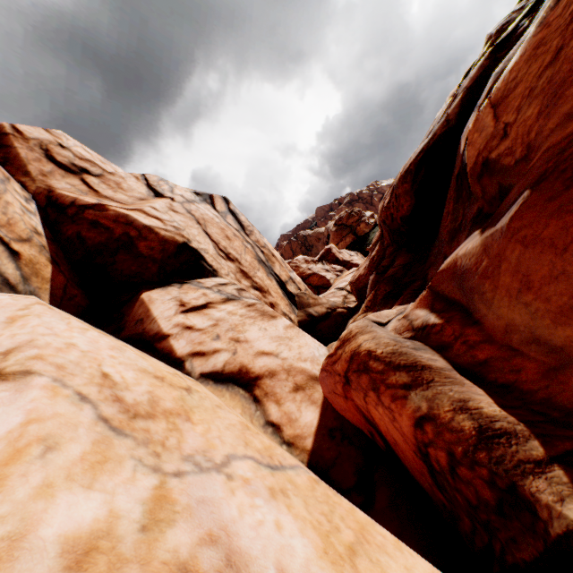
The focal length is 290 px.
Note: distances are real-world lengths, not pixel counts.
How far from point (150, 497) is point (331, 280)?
30865mm

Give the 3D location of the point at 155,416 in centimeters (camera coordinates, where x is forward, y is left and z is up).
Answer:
(367, 168, -167)

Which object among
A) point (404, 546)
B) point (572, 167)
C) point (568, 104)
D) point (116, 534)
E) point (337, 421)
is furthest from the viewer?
point (337, 421)

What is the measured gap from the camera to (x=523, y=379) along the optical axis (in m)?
3.75

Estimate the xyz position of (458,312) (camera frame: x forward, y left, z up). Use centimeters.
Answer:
(504, -303, -46)

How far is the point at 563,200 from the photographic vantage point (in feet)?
10.7

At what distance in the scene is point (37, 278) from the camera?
29.1ft

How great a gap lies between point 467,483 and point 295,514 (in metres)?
2.03

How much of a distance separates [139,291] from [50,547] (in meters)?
9.78

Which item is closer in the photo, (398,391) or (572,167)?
(572,167)

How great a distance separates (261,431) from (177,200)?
13.2 metres

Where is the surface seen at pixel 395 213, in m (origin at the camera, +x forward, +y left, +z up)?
(11.99, -4.55, 3.05)

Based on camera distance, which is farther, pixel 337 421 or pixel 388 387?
pixel 337 421

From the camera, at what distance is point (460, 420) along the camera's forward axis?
11.8 feet

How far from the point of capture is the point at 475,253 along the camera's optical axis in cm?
480

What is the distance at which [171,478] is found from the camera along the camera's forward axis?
280 cm

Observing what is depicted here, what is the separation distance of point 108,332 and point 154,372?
6.33 metres

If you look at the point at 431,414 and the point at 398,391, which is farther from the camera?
the point at 398,391

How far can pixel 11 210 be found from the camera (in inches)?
350

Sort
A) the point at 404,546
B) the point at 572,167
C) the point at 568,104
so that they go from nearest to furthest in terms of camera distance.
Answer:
the point at 404,546 < the point at 572,167 < the point at 568,104

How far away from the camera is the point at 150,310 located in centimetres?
960

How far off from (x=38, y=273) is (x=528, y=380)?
12.2m

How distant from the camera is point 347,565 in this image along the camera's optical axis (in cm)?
256
